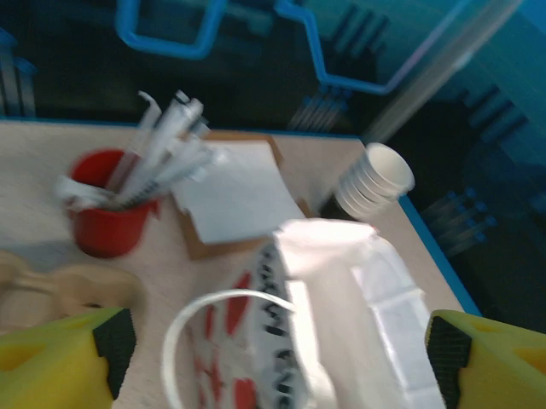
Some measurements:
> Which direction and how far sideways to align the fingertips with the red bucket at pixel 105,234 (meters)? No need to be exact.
0.20 m to the left
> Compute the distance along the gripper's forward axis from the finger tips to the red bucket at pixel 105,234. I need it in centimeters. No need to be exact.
26 cm
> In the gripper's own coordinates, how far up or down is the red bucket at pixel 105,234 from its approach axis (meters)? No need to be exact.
0.14 m down
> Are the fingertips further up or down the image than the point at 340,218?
down
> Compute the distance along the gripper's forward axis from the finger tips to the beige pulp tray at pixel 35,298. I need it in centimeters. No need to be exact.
16 cm
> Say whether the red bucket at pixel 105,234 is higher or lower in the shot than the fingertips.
higher
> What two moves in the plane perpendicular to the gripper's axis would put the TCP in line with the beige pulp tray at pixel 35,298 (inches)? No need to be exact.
9 in to the left and 6 in down
